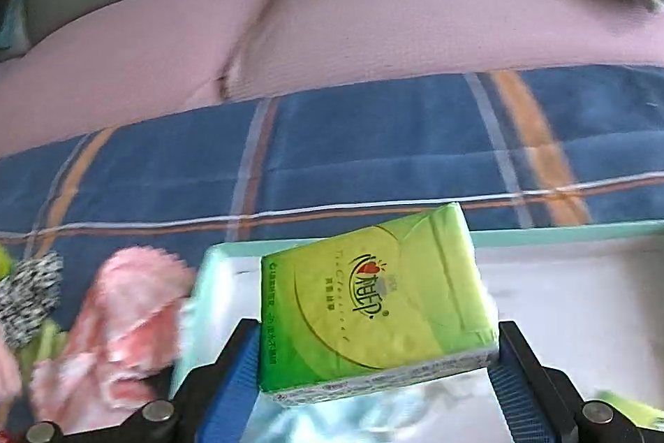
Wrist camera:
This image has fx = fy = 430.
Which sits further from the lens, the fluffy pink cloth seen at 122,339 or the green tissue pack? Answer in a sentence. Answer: The fluffy pink cloth is the more distant one.
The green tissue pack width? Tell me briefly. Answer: roughly 5.9 cm
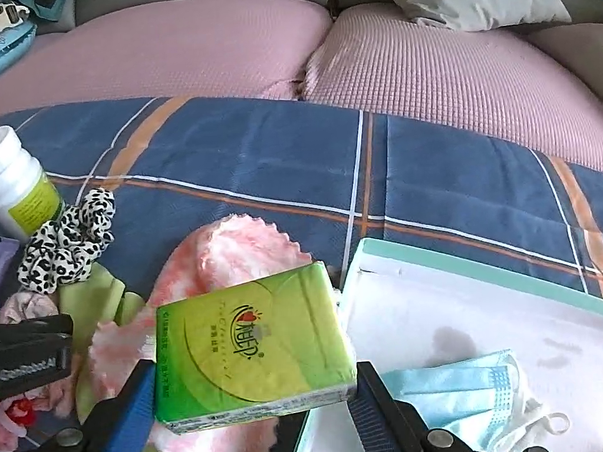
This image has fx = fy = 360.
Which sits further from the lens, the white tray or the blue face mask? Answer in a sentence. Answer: The white tray is the more distant one.
